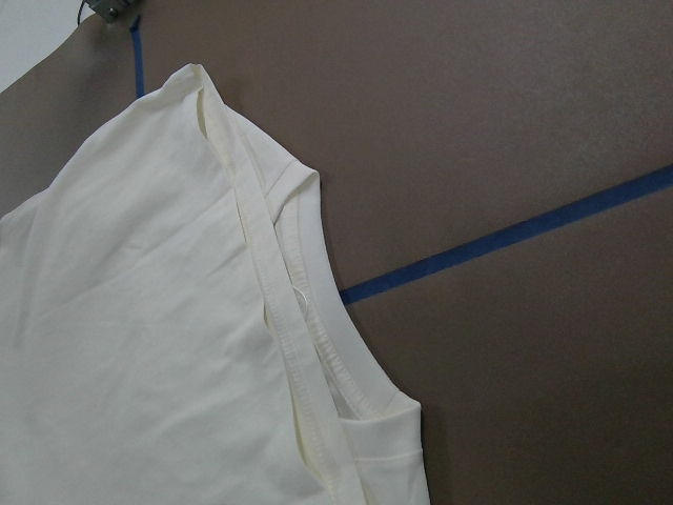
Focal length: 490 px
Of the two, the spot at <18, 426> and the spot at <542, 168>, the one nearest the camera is the spot at <542, 168>.
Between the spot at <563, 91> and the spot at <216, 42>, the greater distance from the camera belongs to the spot at <216, 42>.
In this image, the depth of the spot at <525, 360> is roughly 0.242 meters.
